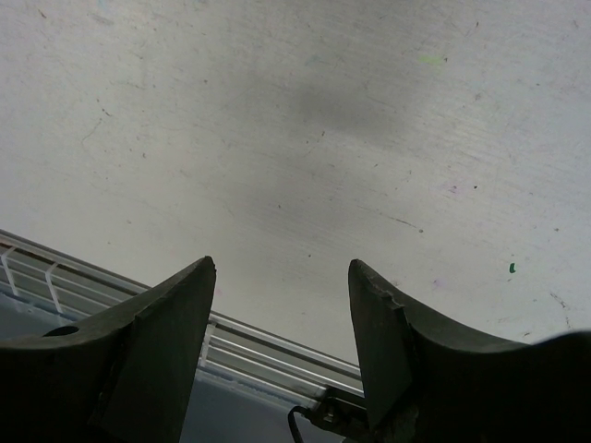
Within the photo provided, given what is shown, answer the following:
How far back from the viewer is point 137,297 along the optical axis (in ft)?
0.333

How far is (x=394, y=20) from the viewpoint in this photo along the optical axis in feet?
0.532

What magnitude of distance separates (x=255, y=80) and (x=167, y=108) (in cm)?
5.9

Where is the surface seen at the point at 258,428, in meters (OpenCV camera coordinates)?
(-0.047, 0.252, 0.449)

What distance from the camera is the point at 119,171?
0.252 metres

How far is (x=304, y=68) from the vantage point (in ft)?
0.602

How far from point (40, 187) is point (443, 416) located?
32.0 cm

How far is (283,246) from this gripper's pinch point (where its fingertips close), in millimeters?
109

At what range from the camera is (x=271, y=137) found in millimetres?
210

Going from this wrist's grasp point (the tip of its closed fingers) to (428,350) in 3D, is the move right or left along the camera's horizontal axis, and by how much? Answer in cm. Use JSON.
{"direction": "right", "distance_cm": 3.0}

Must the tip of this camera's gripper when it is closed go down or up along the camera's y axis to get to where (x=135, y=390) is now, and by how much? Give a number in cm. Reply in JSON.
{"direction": "down", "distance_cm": 1.9}

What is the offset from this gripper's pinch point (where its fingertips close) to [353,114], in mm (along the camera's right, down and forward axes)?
(37, -76, 42)

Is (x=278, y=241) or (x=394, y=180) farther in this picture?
(x=278, y=241)

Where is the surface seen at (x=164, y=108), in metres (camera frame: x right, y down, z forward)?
(-0.078, -0.071, 0.215)

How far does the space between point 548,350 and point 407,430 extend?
0.162 ft

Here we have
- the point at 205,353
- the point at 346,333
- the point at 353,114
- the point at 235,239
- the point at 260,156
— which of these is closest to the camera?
the point at 353,114

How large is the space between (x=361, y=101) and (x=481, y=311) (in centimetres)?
16.9

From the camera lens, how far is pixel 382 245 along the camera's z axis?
0.778 ft

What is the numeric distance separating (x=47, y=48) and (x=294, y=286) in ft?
0.721

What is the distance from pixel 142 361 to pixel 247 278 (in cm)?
20.5

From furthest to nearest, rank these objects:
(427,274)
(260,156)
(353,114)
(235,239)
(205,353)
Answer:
(205,353), (235,239), (427,274), (260,156), (353,114)

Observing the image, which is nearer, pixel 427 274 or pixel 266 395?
pixel 427 274

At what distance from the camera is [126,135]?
0.763 feet

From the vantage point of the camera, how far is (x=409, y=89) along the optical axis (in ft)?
0.583

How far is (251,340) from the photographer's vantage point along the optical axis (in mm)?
340

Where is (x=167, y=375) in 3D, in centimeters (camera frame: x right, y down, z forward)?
(-3.5, 4.0, 9.8)
